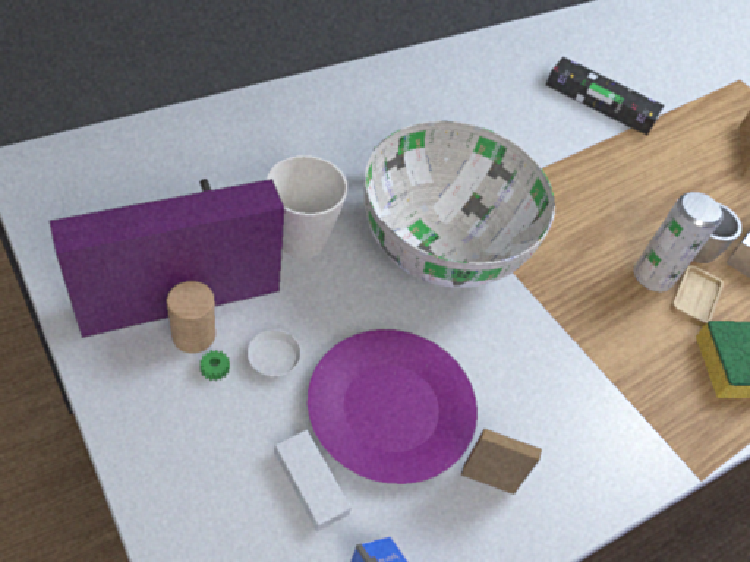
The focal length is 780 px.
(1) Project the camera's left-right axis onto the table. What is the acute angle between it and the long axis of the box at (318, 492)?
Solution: approximately 59 deg
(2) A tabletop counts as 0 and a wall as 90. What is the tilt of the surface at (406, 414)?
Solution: approximately 0 deg
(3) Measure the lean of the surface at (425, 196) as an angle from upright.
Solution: approximately 47 deg
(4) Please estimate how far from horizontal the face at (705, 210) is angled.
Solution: approximately 0 deg
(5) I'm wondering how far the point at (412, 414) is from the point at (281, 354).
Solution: approximately 15.5 cm
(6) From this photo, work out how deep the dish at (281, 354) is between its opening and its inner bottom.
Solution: approximately 0.9 cm
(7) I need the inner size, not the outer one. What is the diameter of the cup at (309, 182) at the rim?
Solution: approximately 8.6 cm
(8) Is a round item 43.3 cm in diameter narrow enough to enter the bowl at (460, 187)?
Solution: no
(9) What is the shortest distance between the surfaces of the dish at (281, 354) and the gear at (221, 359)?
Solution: approximately 1.9 cm
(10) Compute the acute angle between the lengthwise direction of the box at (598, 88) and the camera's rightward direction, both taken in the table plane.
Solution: approximately 32 deg
